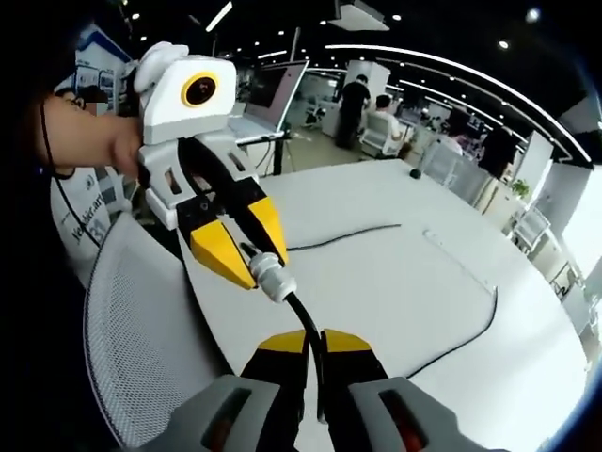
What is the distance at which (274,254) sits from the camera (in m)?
0.125

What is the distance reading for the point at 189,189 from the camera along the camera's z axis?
0.113 meters

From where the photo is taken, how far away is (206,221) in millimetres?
111

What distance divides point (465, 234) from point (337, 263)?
0.547m

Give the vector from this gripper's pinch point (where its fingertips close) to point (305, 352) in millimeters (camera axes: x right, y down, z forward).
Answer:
(-6, -9, -47)

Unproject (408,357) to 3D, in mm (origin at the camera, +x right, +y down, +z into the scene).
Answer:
(164, 204, 253)

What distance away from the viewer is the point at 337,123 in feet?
11.088

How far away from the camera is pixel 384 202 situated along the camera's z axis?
0.612m

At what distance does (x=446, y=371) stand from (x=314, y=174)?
67.9cm

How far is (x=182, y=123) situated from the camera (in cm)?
11.3

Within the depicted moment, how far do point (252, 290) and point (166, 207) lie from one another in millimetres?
244

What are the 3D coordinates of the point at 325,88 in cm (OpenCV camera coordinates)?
(44.1, -379.4, 422.1)

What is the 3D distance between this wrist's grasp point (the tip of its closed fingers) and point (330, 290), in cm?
22.4

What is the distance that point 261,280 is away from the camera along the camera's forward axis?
115 mm

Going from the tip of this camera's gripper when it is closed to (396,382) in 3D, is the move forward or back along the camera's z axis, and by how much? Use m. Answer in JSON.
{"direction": "back", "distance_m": 0.077}

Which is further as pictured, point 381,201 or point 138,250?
point 381,201

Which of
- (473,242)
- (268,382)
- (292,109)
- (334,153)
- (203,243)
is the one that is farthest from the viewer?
(292,109)

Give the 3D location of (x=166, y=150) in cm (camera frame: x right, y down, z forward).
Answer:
(-10.7, -6.3, 11.2)

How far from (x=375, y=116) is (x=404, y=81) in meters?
3.883

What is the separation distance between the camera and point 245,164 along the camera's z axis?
0.150 m

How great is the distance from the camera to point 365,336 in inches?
11.08

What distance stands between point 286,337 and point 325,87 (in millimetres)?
5682

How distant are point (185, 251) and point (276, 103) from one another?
0.488m

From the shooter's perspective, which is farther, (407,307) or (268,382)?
(407,307)

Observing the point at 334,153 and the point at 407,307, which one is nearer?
the point at 407,307

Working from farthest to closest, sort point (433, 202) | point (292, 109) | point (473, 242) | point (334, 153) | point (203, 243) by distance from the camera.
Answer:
point (292, 109)
point (334, 153)
point (433, 202)
point (473, 242)
point (203, 243)

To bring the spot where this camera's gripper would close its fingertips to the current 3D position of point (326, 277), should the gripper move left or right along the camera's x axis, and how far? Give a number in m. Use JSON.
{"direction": "right", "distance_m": 0.029}
